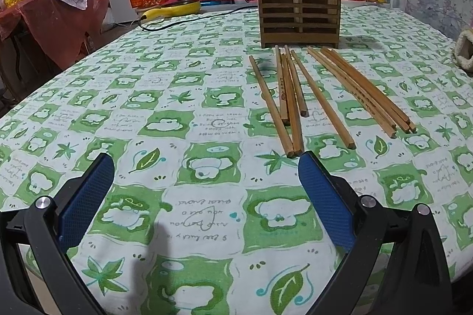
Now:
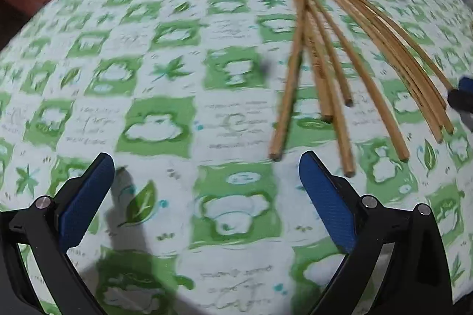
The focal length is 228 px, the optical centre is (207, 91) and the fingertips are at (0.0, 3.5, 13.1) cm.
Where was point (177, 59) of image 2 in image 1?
[186, 92]
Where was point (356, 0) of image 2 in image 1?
[330, 53]
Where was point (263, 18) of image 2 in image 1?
[251, 70]
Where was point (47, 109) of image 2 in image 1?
[90, 114]
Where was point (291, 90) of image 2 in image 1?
[261, 108]
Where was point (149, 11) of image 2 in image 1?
[171, 65]
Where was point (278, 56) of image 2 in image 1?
[256, 91]
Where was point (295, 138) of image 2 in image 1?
[259, 132]
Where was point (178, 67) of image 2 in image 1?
[186, 96]
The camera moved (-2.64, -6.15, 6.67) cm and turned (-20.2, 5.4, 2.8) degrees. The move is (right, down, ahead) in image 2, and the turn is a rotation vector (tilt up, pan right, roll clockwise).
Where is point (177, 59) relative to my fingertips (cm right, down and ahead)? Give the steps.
Match in image 1: (186, 92)
Lens distortion: small
With the camera's turn undone = (186, 92) rotated by (20.2, -5.4, -2.8) degrees = (160, 9)
Parallax in y = 9 - 59 = -50 px
Pixels from centre = 9 - 91 = -82 px
Depth = (focal length · move down - pixels from centre · move ahead) / parallax = (228 · (-6.15) - (-82) · 6.67) / (-50) = (-1402.2 - (-546.94)) / (-50) = -855.26 / (-50) = 17.1 cm
Right of the camera = (x - centre x) · depth / focal length = (177 - 207) · 17.1 / 228 = -2.2 cm
Down from the camera = (y - centre y) · depth / focal length = (59 - 91) · 17.1 / 228 = -2.4 cm
Offset = (right, down, depth) - fingertips = (-2.2, -2.4, 17.1) - (0.0, 3.5, 13.1) = (-2.2, -5.9, 4.0) cm
Between the fingers? no
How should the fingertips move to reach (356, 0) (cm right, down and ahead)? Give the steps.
Match in image 1: (330, 53)
Lens distortion: too large to triangulate
Depth ≈ 22.1 cm
Right of the camera ≈ 18.3 cm
Down from the camera ≈ -11.3 cm
Offset = (right, down, depth) - fingertips = (18.3, -11.3, 22.1) - (0.0, 3.5, 13.1) = (18.3, -14.8, 9.0) cm
Between the fingers? no
